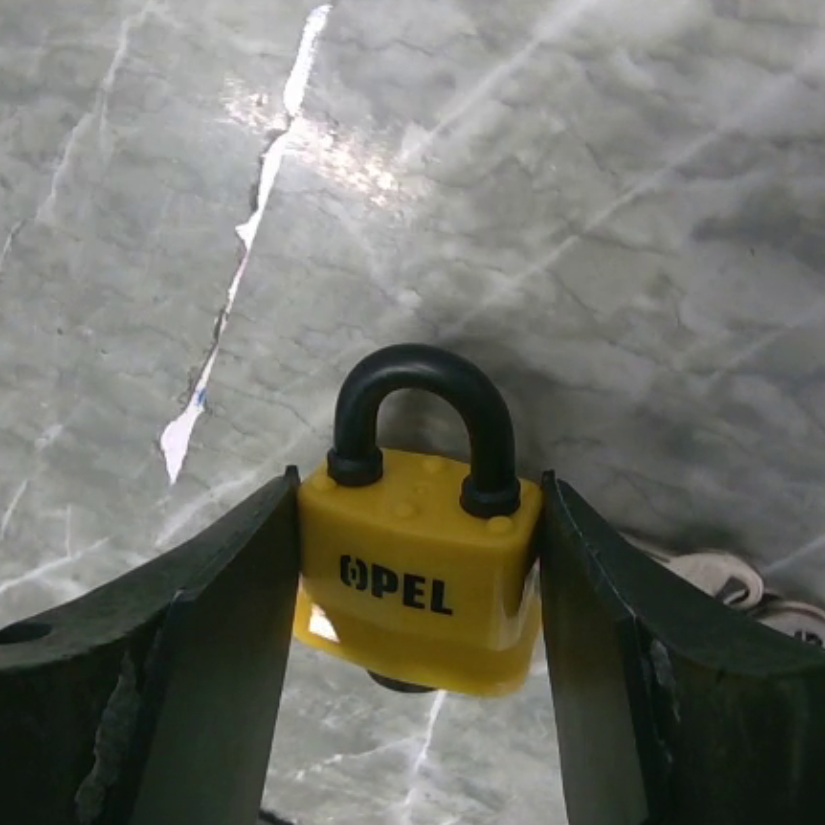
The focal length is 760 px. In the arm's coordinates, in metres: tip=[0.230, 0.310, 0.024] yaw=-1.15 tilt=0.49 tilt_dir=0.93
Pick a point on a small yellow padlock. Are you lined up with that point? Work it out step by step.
Small yellow padlock: at (418, 563)
Going straight down, the gripper lands at: (419, 491)
Offset right in the picture: about 0.006 m
Offset up in the picture: about -0.001 m
Picture right, in the arm's axes = (cos(yaw), sin(yaw)) = (cos(-1.15), sin(-1.15)) = (0.408, -0.913)
Picture up, in the arm's axes = (-sin(yaw), cos(yaw)) = (0.913, 0.408)
Move = offset right * picture right + offset up * picture up = 0.006 * (0.408, -0.913) + (-0.001) * (0.913, 0.408) = (0.002, -0.006) m
Goal = tip + move = (0.230, 0.310) + (0.002, -0.006) = (0.232, 0.304) m
Length of the move = sqrt(0.002^2 + (-0.006)^2) = 0.006 m
Lined up (within 0.02 m)? 0.006 < 0.02, so yes
